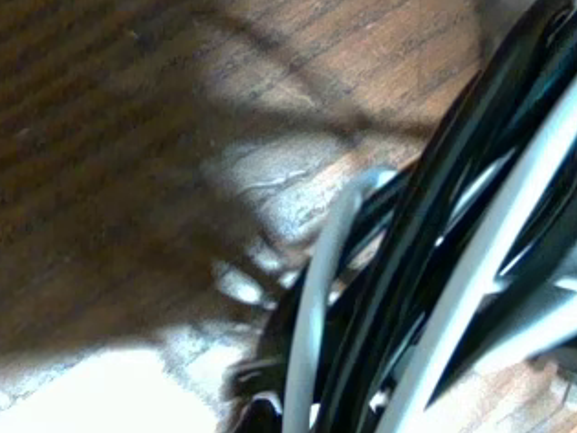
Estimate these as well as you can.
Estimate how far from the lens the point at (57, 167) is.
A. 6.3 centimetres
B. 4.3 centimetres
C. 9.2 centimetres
C
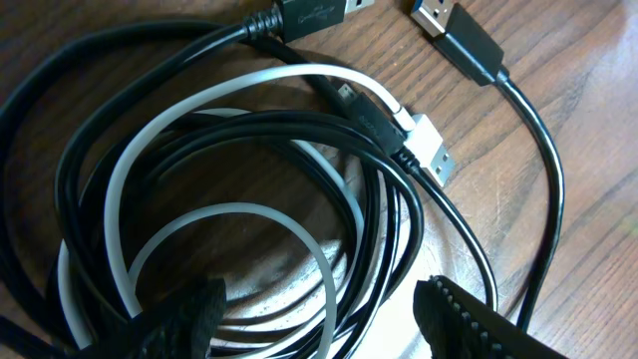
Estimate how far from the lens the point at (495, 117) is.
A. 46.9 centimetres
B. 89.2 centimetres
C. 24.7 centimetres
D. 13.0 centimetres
D
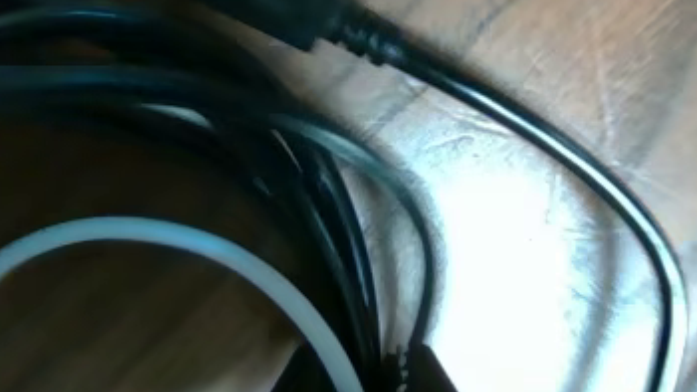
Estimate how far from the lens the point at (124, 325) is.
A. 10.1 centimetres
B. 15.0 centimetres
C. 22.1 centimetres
A
